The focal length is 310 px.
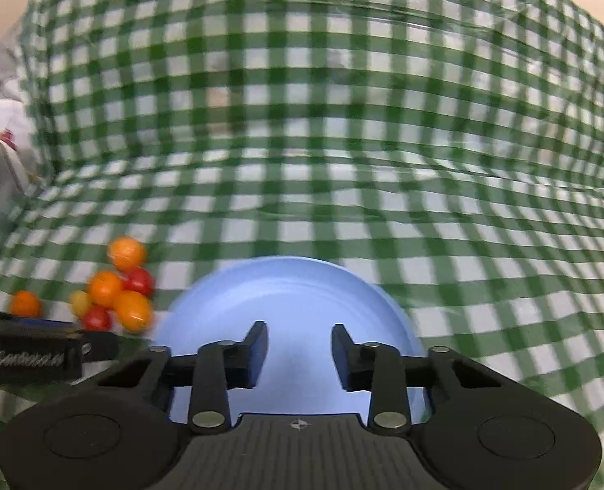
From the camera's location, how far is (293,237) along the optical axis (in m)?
0.329

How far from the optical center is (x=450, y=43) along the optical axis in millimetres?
374

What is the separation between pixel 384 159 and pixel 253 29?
0.919 ft

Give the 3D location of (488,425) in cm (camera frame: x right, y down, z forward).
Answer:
(3.9, 3.7, 4.7)

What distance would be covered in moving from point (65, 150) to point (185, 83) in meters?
0.266

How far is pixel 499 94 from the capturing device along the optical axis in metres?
0.408

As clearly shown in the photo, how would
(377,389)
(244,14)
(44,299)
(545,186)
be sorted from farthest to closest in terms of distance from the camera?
(545,186) → (244,14) → (44,299) → (377,389)

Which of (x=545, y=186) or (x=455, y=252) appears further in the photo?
(x=545, y=186)

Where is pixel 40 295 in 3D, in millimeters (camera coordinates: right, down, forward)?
(-296, 53, 251)

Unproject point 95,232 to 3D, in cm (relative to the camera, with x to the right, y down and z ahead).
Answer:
(-25.9, -1.9, 32.5)

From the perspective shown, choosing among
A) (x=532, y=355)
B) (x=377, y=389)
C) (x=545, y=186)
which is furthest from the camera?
(x=545, y=186)

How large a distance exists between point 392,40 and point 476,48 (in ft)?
0.494

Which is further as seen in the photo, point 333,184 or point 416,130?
point 416,130

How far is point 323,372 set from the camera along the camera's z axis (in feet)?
0.730

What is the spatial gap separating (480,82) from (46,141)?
742 millimetres

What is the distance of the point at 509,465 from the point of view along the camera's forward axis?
3.5 centimetres

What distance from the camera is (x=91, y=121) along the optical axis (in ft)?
1.347

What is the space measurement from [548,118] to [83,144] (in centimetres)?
86.6

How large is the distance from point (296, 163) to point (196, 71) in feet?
0.714

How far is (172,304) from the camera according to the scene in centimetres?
26.8

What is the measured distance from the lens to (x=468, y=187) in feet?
1.310

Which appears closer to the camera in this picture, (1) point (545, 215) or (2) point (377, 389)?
(2) point (377, 389)

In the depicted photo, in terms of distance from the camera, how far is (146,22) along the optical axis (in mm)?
340
